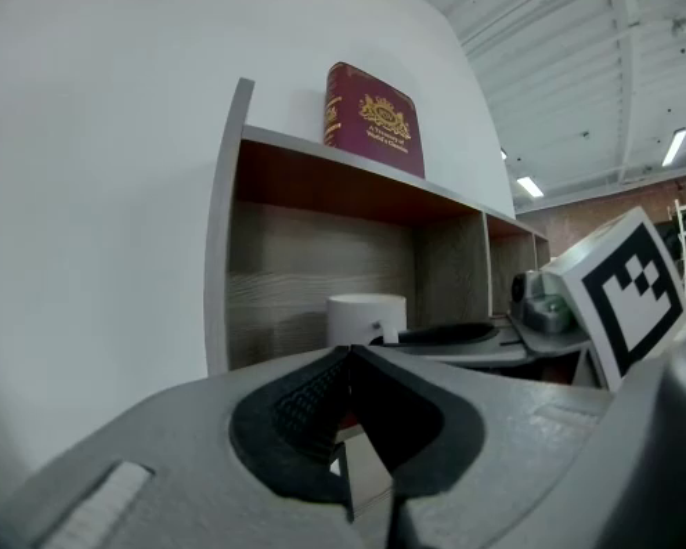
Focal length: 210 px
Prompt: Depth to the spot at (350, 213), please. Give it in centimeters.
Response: 28.1 cm

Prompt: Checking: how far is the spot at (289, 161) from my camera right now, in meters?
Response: 0.139 m

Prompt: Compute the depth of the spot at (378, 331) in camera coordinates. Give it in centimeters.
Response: 17.7 cm

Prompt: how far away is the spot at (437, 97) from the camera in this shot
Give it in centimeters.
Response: 44.2 cm

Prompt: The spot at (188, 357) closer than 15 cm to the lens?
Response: no

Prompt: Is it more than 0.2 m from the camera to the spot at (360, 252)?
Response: yes

